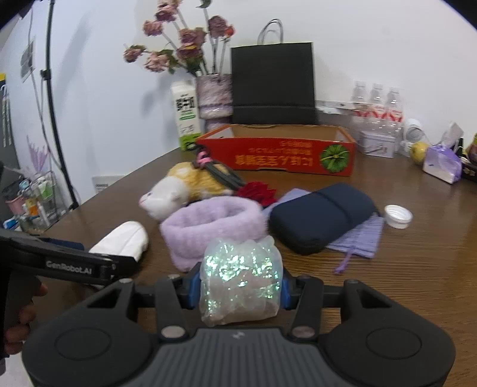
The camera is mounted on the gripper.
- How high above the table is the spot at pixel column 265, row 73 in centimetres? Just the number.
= 22.6
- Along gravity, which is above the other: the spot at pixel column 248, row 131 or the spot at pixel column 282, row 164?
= spot at pixel column 248, row 131
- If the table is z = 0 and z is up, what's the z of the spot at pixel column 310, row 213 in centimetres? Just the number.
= 3.3
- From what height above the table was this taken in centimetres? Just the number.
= 15.1
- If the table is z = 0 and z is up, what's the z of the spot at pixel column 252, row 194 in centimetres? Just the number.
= 2.9
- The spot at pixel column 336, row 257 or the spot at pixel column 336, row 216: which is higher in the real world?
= spot at pixel column 336, row 216
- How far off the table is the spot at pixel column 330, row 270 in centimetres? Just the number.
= 0.0
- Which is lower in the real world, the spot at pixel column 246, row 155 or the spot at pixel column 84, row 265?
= spot at pixel column 246, row 155
